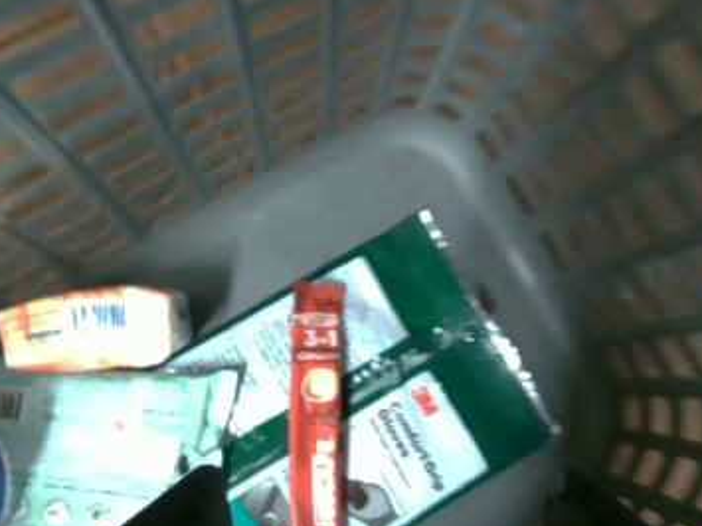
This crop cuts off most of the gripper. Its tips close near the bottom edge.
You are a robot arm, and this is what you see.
Going 400 mm along the direction the fingers point: short of the barcode at (91, 315) still? True or false? False.
Estimate the sideways and vertical offset of the grey plastic lattice basket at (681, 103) from the gripper's line of sight. I need it in mm. 103 mm right / 28 mm up.
How far must I translate sideways so my jaws align with the barcode at (91, 315) (mm)? 126 mm left.
